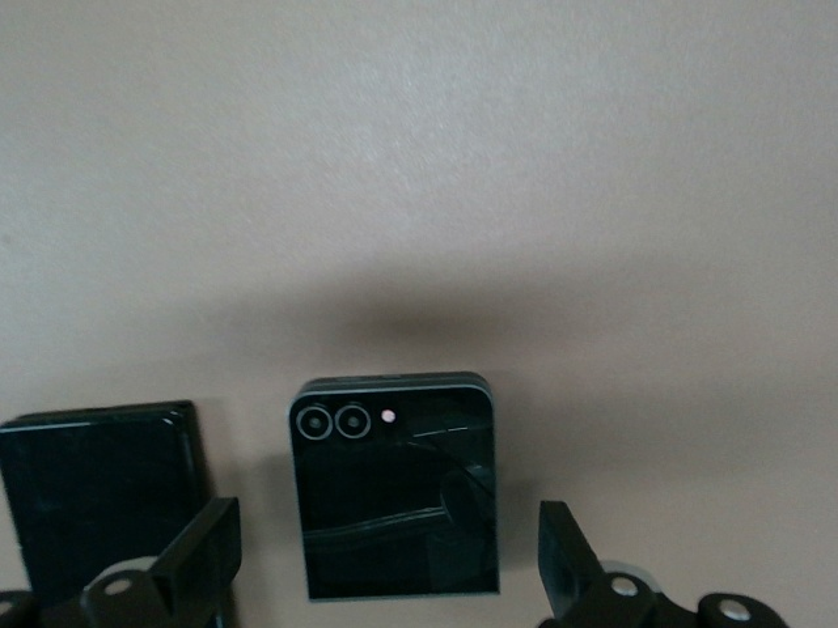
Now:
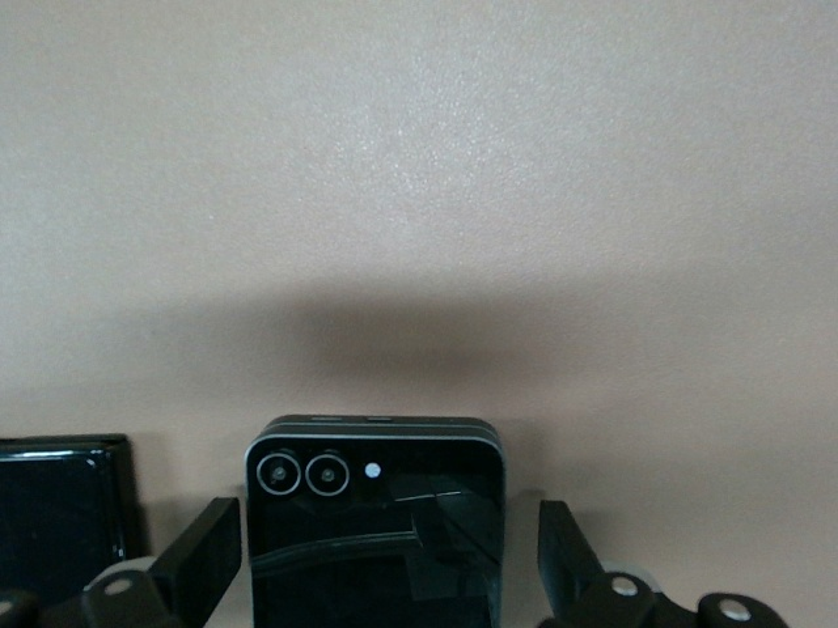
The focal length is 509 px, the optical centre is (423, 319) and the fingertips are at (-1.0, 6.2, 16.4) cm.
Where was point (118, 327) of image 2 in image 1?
[180, 314]
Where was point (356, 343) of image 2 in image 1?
[372, 317]
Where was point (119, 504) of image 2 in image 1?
[192, 453]
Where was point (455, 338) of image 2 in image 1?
[452, 308]
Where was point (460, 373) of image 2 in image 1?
[458, 336]
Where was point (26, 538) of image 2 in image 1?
[121, 483]
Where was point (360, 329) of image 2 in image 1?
[375, 305]
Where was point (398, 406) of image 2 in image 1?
[409, 365]
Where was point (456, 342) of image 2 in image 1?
[453, 311]
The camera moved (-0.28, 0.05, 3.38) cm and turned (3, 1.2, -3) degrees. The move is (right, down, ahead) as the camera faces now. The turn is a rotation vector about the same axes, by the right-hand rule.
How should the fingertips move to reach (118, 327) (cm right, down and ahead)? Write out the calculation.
Match in image 1: (180, 314)
Lens distortion: small
With the camera's turn undone = (180, 314) rotated by (-3, -1.2, 3) degrees = (167, 328)
Shift in x = 167 − 118 = 49 px
Pixels from centre = 167 − 423 = -256 px
Depth = (focal length × move right − pixels from centre × move ahead) ÷ shift = (509 × (-0.28) − (-256) × 3.38) ÷ 49 = (-142.52 − (-865.28)) ÷ 49 = 722.76 ÷ 49 = 14.8 cm
Right of the camera = (x − centre x) × depth ÷ focal length = (118 − 423) × 14.8 ÷ 509 = -8.9 cm
Down from the camera = (y − centre y) × depth ÷ focal length = (327 − 319) × 14.8 ÷ 509 = 0.2 cm
Offset = (right, down, depth) − fingertips = (-8.9, 0.2, 14.8) − (-1.0, 6.2, 16.4) = (-7.9, -6.0, -1.6) cm
Would the fingertips close on that exact spot? no
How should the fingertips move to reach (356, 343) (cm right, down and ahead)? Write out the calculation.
Match in image 1: (372, 317)
Lens distortion: small
With the camera's turn undone = (372, 317) rotated by (-3, -1.2, 3) degrees = (361, 341)
Shift in x = 361 − 356 = 5 px, too small to triangulate
Estimated depth ≈ 14.6 cm
Right of the camera = (x − centre x) × depth ÷ focal length = (356 − 423) × 14.6 ÷ 509 = -1.9 cm
Down from the camera = (y − centre y) × depth ÷ focal length = (343 − 319) × 14.6 ÷ 509 = 0.7 cm
Offset = (right, down, depth) − fingertips = (-1.9, 0.7, 14.6) − (-1.0, 6.2, 16.4) = (-0.9, -5.5, -1.8) cm
Would the fingertips close on that exact spot? no
